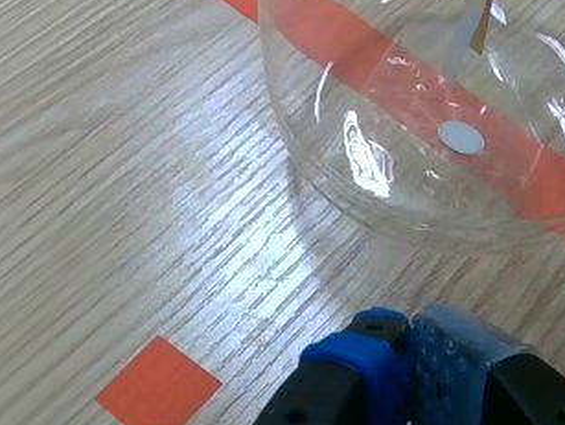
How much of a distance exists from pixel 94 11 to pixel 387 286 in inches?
4.79

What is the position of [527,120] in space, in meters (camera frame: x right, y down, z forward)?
(0.063, -0.024, 0.187)

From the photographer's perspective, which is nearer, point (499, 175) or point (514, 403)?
point (514, 403)

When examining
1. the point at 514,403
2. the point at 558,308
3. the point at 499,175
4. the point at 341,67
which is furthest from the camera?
the point at 341,67

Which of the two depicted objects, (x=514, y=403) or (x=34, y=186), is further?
(x=34, y=186)

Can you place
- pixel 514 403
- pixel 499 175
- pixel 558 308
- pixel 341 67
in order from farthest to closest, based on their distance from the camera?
pixel 341 67
pixel 499 175
pixel 558 308
pixel 514 403

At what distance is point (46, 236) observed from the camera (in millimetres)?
183

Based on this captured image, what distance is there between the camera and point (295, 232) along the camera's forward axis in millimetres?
176

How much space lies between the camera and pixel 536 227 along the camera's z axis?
0.17 meters

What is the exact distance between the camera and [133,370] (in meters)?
0.16

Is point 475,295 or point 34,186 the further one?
point 34,186

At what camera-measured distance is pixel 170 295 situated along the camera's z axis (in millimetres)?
170

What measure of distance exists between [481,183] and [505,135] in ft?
0.05

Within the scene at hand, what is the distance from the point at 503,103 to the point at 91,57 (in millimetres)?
114

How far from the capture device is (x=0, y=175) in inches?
7.65

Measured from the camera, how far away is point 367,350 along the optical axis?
0.342 ft

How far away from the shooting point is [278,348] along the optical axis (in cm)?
16.0

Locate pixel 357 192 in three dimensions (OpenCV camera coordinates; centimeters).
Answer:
(1.9, -0.5, 18.0)

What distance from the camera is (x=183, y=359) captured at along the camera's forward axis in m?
0.16

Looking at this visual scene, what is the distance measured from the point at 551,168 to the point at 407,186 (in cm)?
3.6

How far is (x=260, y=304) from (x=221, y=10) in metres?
0.10

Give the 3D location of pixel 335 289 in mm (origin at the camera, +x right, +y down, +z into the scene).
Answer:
(12, 18, 166)
